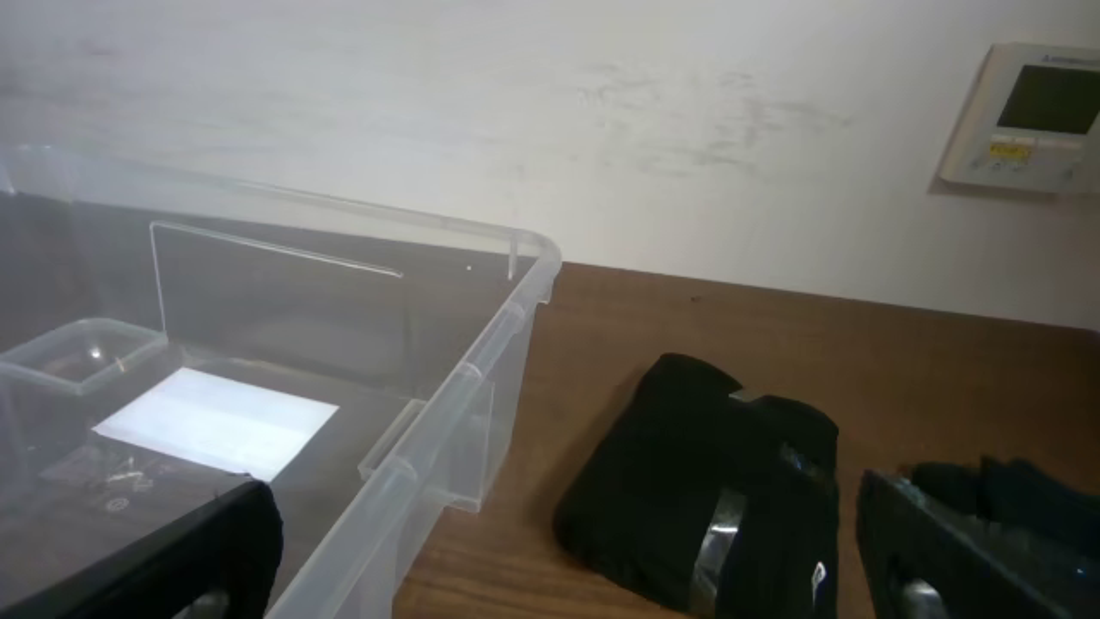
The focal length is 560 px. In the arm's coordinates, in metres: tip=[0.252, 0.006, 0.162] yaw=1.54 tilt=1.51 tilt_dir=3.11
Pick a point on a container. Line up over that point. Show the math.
Container: at (327, 312)
Going straight down, the gripper lands: below the image
Gap right in the image ≈ -0.146 m
Gap up in the image ≈ 0.279 m
Image right, in the arm's axes = (cos(yaw), sin(yaw)) = (cos(1.54), sin(1.54)) = (0.031, 1.000)
Image up, in the arm's axes = (-sin(yaw), cos(yaw)) = (-1.000, 0.031)
Move = gap right * image right + gap up * image up = -0.146 * (0.031, 1.000) + 0.279 * (-1.000, 0.031) = (-0.284, -0.137) m
Goal = tip + move = (0.252, 0.006) + (-0.284, -0.137) = (-0.032, -0.131) m
Distance to move = sqrt((-0.284)^2 + (-0.137)^2) = 0.315 m
Lined up before the move (within 0.02 m)? 0.315 >= 0.02, so no
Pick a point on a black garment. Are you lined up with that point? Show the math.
Black garment: at (696, 446)
Going straight down, the gripper lands: below the image
Gap right in the image ≈ 0.093 m
Gap up in the image ≈ 0.165 m
Image right, in the arm's axes = (cos(yaw), sin(yaw)) = (cos(1.54), sin(1.54)) = (0.031, 1.000)
Image up, in the arm's axes = (-sin(yaw), cos(yaw)) = (-1.000, 0.031)
Move = gap right * image right + gap up * image up = 0.093 * (0.031, 1.000) + 0.165 * (-1.000, 0.031) = (-0.162, 0.098) m
Goal = tip + move = (0.252, 0.006) + (-0.162, 0.098) = (0.090, 0.104) m
Distance to move = sqrt((-0.162)^2 + 0.098^2) = 0.189 m
Lined up (within 0.02 m)? 0.189 >= 0.02, so no
